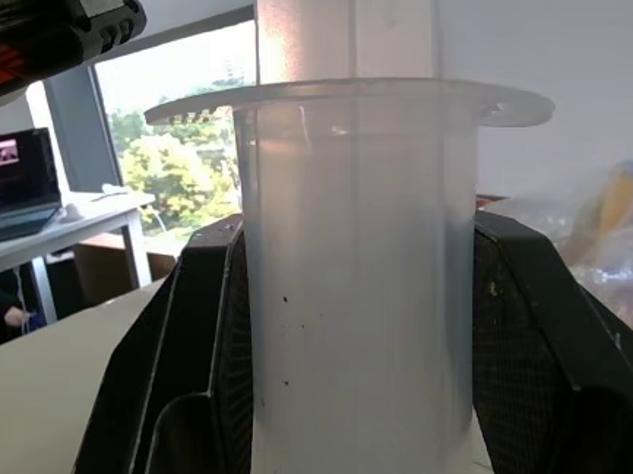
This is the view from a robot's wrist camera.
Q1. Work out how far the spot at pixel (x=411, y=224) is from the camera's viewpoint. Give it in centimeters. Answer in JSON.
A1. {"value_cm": 7.9}

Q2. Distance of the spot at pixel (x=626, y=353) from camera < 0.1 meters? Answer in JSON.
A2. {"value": true}

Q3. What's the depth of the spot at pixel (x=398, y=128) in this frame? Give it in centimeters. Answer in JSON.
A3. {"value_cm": 7.6}

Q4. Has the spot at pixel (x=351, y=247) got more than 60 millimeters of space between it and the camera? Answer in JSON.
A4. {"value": true}

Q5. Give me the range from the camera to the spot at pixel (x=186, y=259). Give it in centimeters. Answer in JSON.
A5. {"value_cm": 8.1}

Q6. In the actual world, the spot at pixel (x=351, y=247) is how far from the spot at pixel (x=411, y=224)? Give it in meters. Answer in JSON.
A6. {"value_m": 0.009}

